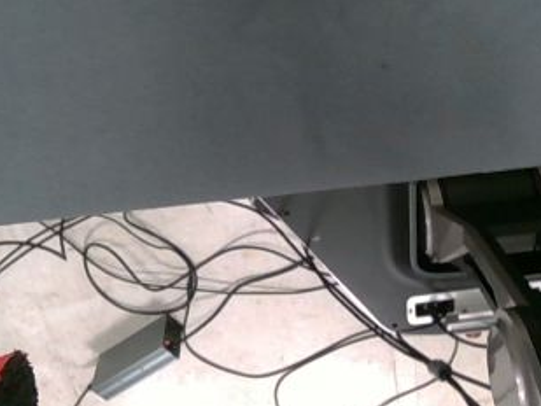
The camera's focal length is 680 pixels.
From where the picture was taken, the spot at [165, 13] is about 0.198 m away.
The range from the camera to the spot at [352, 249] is 0.903 m.
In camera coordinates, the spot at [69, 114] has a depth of 0.215 m.
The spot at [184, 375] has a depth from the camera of 1.464 m.
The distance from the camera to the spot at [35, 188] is 0.229 m.
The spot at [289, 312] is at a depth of 1.370 m.
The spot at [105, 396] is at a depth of 1.391 m.
